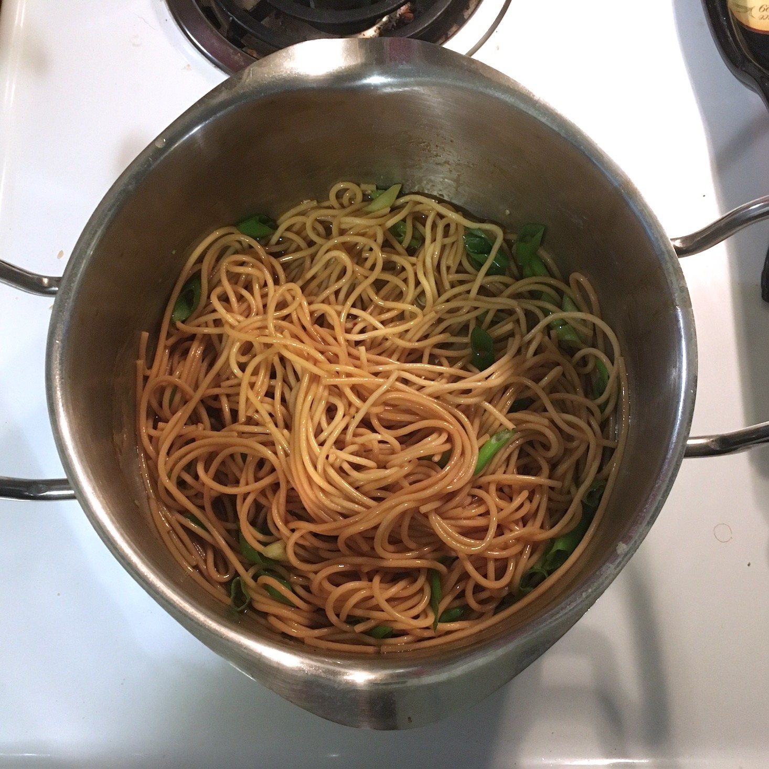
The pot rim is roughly 22.8cm across.
